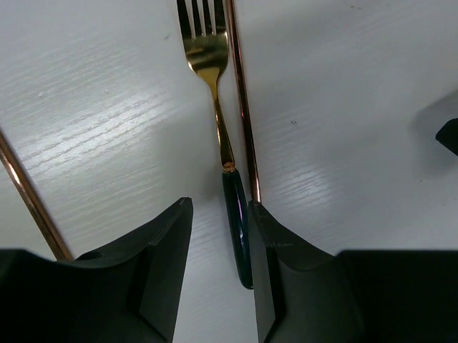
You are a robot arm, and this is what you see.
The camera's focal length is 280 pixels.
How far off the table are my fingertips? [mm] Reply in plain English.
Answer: The drop is 26mm.
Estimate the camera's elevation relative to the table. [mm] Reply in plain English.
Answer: The camera is at 166mm.
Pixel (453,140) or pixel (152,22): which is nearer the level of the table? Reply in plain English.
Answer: Pixel (152,22) is lower.
